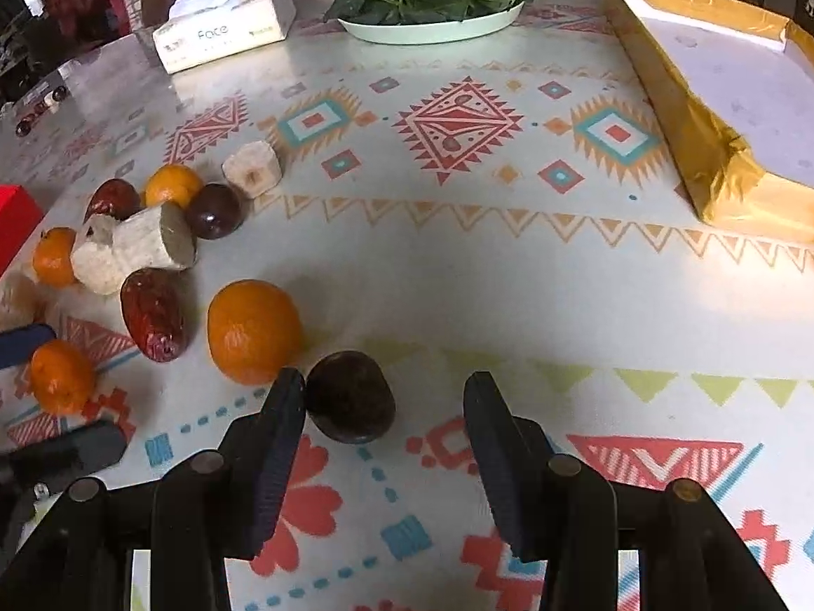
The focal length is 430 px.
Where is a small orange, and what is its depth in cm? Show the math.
Pixel: (254, 328)
Edge pixels: (255, 280), (255, 384)
Span in the image = 384 - 280 = 104 px
Actual span ≈ 3.4 cm
Depth = focal length · actual span / span in the image = 430 · 3.4 / 104 = 14.1 cm
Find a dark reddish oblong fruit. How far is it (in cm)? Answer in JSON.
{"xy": [148, 296], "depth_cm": 15.5}
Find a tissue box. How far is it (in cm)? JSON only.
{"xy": [191, 40], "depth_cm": 36.4}
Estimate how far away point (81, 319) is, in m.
0.189
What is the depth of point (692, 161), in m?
0.159
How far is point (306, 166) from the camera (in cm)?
22.9
